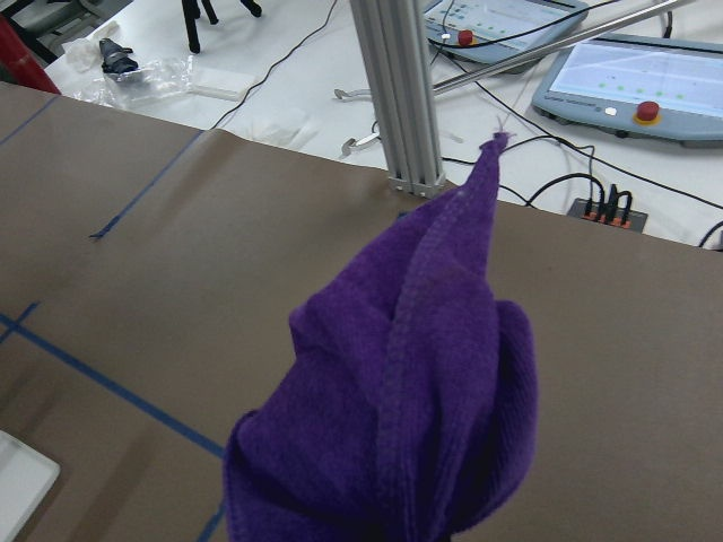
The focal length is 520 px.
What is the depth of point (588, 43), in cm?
89.0
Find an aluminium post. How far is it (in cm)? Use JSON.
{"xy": [395, 92], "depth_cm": 54.3}
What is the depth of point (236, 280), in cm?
64.3
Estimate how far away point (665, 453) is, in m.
0.43
